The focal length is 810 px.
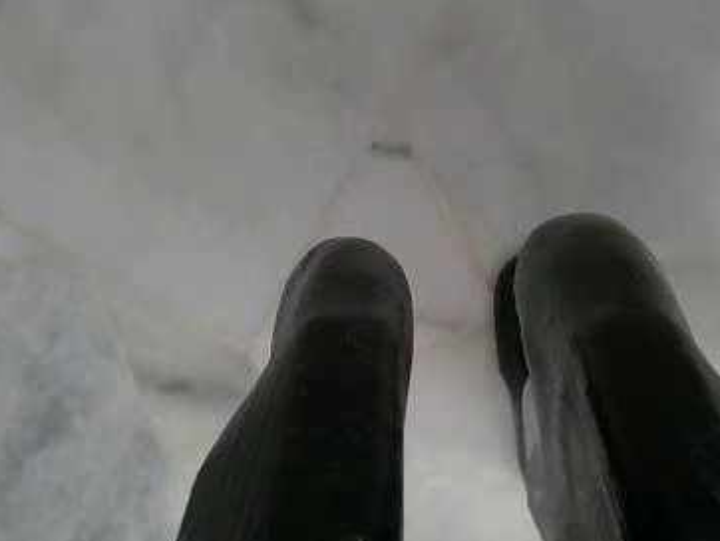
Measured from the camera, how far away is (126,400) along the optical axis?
0.684m

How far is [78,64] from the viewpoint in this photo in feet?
2.165

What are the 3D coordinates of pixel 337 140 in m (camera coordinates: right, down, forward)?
(-0.018, -0.104, 0.642)

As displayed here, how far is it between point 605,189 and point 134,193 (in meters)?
0.379

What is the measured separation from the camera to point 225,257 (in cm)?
66.2

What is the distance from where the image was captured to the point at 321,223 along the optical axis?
2.136 feet

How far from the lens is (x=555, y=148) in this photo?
62.6 centimetres

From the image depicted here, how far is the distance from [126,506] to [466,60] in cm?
46.1

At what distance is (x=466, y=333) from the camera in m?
0.649

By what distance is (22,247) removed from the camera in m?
0.680

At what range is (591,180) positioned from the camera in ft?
2.053

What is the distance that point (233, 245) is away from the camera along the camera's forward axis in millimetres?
661

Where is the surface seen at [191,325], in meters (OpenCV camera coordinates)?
(-0.136, 0.044, 0.671)

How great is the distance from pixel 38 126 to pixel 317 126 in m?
0.229

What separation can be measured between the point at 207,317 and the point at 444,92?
0.264 meters

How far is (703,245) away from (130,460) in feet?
1.634

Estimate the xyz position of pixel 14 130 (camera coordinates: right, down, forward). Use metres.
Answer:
(-0.281, -0.115, 0.671)

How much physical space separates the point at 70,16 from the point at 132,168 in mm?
131
